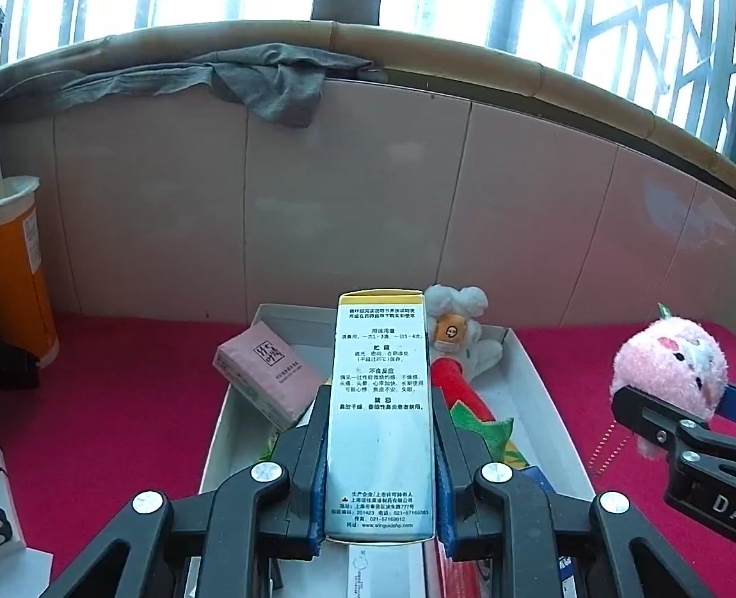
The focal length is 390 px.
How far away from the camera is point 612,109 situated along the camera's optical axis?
1.210 ft

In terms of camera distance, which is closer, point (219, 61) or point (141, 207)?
point (219, 61)

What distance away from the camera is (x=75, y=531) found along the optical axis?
0.554ft

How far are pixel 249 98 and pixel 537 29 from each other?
0.491 meters

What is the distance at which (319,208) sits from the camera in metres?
0.345

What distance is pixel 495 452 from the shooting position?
7.91 inches

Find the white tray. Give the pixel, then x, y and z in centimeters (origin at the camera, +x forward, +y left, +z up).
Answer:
[544, 403], at (29.7, -14.6, -8.7)

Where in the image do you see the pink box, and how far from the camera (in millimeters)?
(268,378), 253 millimeters

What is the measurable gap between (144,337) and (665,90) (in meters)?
0.965

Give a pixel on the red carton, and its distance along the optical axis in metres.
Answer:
(463, 592), 0.147 metres

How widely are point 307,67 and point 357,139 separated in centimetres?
7.7

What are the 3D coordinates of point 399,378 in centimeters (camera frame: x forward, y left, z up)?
(9.4, -0.7, -1.9)

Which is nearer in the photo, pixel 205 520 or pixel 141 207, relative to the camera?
pixel 205 520

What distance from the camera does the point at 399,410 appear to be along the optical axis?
8.9 cm

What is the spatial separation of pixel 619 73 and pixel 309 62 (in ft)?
1.939

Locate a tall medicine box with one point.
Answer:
(381, 419)

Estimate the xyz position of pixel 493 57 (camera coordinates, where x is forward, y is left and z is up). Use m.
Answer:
(0.320, -0.120, 0.236)

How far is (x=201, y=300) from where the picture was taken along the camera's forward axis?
1.215ft

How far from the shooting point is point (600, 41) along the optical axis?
485 mm

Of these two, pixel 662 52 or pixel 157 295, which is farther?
pixel 662 52

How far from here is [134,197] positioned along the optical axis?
0.999 ft
